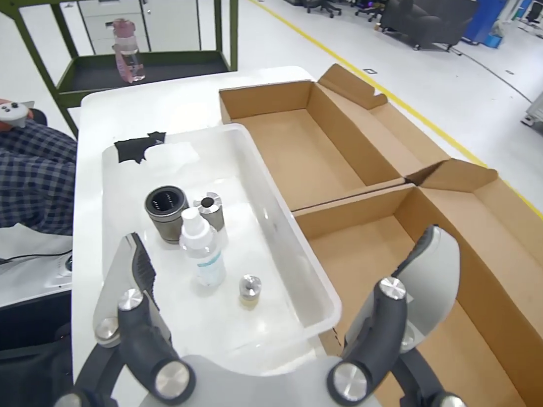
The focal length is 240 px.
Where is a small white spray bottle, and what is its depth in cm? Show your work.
Location: (199, 243)
Endpoints: (186, 255), (216, 240)
Size in pixels = √((216 − 186)² + (255 − 240)²) = 34 px
Real size ≈ 3.4 cm
Distance from the camera = focal length × real size / size in pixels = 240 × 3.4 / 34 = 24.0 cm
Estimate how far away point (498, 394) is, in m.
0.246
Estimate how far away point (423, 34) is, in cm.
262.6
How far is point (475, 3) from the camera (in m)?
2.467
